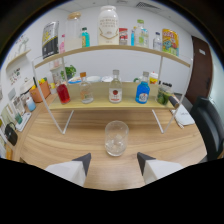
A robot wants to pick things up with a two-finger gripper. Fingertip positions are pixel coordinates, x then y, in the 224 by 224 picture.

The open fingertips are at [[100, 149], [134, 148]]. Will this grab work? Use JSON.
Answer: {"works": false, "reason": "slips"}

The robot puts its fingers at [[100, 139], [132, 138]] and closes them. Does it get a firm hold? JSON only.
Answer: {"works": true}

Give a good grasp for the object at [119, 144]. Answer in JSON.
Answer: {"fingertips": [[102, 134], [131, 136]]}

